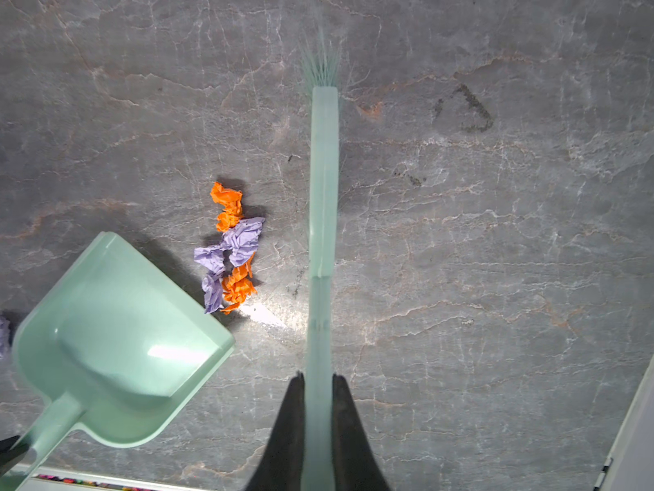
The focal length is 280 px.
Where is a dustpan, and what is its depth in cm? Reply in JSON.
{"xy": [122, 331], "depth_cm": 25.9}
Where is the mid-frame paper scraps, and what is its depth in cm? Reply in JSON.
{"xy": [230, 250], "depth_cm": 25.4}
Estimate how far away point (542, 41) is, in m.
0.213
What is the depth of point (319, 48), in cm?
21.8
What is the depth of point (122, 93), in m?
0.228
